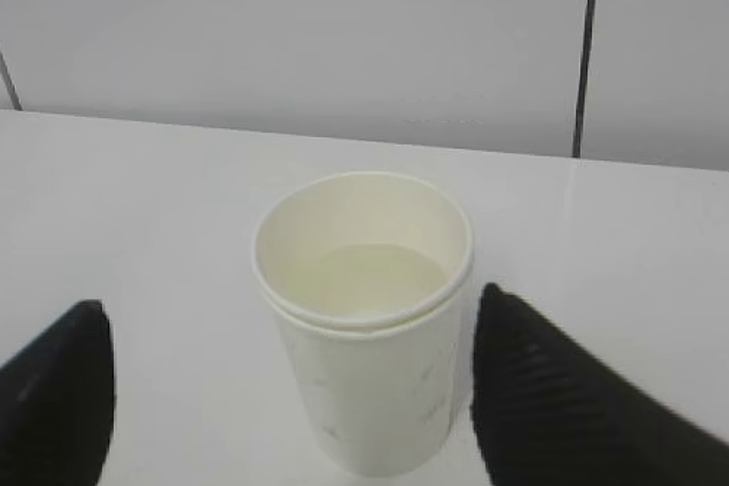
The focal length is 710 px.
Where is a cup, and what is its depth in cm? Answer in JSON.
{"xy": [362, 254], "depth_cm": 27.3}
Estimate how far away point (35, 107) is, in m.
0.572
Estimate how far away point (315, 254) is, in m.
0.268
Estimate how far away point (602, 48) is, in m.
0.377
